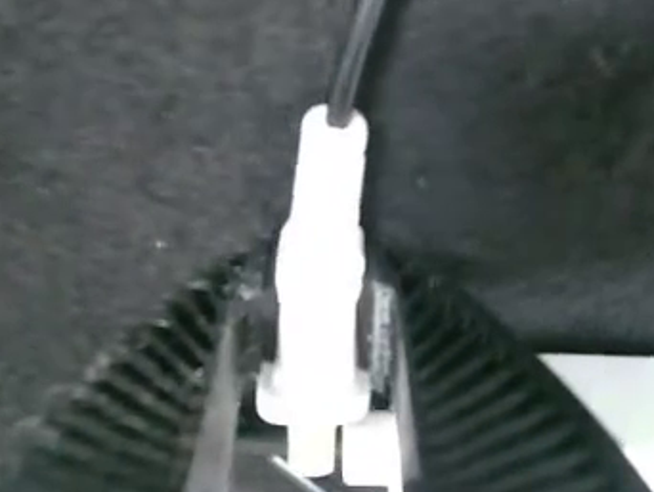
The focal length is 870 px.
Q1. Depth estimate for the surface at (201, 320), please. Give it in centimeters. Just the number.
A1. 11.2

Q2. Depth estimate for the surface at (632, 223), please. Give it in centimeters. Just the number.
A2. 11.6

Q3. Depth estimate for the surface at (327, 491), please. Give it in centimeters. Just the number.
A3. 15.7

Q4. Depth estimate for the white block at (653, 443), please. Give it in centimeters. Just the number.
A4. 11.9

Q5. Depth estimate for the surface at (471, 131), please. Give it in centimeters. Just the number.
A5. 10.7

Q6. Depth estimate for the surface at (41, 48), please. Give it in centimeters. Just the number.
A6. 10.2

